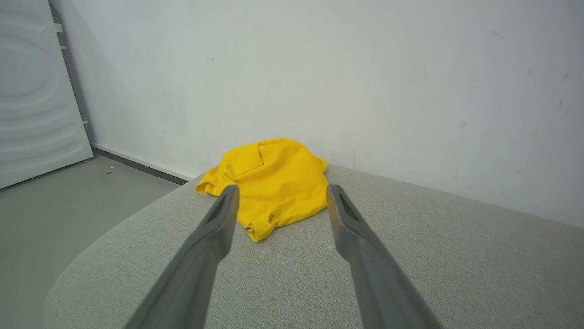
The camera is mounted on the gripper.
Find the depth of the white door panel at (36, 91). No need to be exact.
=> 98 cm.
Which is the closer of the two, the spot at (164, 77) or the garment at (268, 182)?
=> The garment at (268, 182).
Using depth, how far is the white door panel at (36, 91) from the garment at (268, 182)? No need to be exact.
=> 132 cm.
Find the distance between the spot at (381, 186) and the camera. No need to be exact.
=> 45 cm.
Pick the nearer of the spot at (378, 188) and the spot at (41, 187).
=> The spot at (378, 188).
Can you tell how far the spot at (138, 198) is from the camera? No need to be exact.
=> 102 cm.
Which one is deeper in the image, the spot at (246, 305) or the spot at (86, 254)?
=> The spot at (86, 254).
